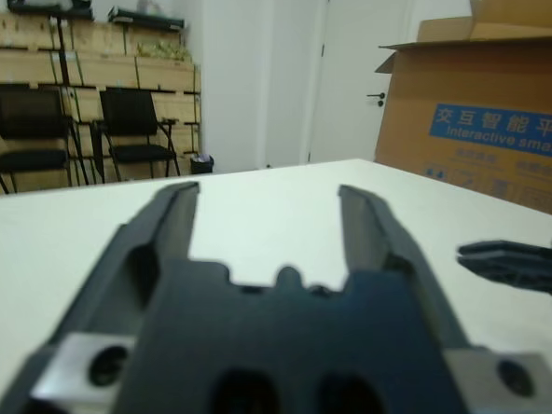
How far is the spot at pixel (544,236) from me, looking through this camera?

47.9 centimetres

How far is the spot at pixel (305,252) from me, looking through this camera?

38.5 centimetres

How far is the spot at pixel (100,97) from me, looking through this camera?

246.8 centimetres

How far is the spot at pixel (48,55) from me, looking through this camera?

231.3 centimetres

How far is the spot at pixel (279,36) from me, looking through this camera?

257.2 centimetres

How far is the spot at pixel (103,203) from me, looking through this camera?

50.8 centimetres

